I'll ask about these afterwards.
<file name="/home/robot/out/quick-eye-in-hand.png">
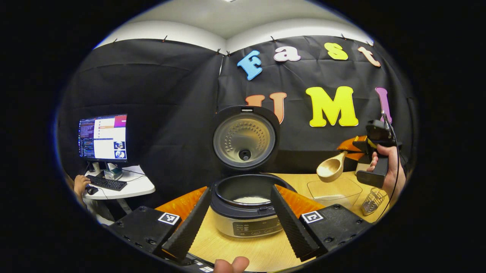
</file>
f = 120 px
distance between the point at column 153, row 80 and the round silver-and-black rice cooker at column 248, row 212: 97.9 cm
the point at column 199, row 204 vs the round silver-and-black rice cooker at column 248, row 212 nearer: the point at column 199, row 204
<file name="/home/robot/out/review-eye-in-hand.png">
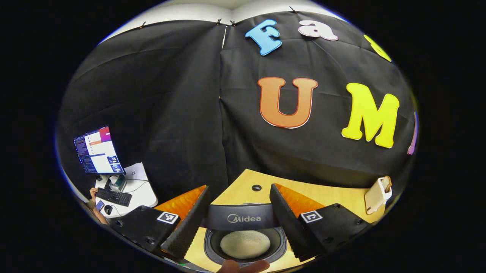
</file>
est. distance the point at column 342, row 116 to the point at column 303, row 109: 19.0 cm
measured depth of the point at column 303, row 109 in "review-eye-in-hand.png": 49.2 cm
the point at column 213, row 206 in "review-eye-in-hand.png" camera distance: 11.6 cm
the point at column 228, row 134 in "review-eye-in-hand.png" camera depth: 80.3 cm
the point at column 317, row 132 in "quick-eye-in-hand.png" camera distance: 61.4 cm
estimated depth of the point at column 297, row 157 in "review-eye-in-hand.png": 56.8 cm
